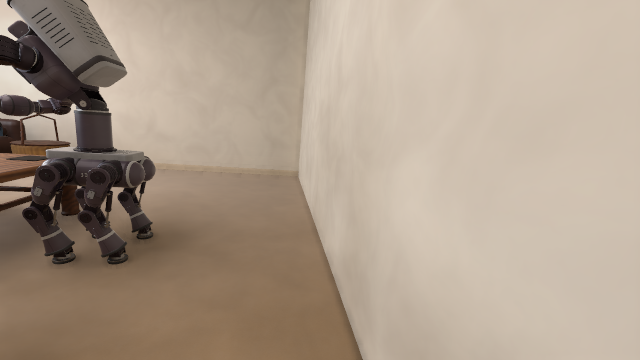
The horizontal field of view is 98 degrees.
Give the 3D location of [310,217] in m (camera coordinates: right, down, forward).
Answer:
(-0.088, 0.346, 2.570)

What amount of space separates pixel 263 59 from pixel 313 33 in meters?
1.025

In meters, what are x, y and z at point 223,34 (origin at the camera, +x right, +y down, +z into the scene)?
(-1.343, -2.024, 3.876)

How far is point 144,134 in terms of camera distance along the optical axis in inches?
157.30

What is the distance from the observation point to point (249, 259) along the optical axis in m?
1.716

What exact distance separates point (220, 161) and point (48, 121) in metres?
2.285

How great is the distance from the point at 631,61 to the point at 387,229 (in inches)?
26.24

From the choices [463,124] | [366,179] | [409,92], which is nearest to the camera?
[463,124]

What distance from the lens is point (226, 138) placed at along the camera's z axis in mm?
4169

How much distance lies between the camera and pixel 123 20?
3.672m

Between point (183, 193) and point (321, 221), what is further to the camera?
point (183, 193)

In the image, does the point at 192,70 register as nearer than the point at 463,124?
No

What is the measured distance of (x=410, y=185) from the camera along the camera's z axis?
2.458 ft

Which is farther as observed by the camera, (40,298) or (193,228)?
(193,228)

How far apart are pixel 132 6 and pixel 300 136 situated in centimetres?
276.8

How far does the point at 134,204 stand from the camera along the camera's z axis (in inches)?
72.23

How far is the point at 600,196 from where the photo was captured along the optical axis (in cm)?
31.2

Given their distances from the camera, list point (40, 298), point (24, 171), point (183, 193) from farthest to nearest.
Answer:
point (183, 193)
point (24, 171)
point (40, 298)

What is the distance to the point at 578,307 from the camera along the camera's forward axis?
32.8cm

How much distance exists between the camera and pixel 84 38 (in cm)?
137.0

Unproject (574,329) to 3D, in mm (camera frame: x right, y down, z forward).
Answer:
(302, 178, 331)

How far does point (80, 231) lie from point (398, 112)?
2220mm

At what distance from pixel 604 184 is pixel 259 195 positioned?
302.7 cm
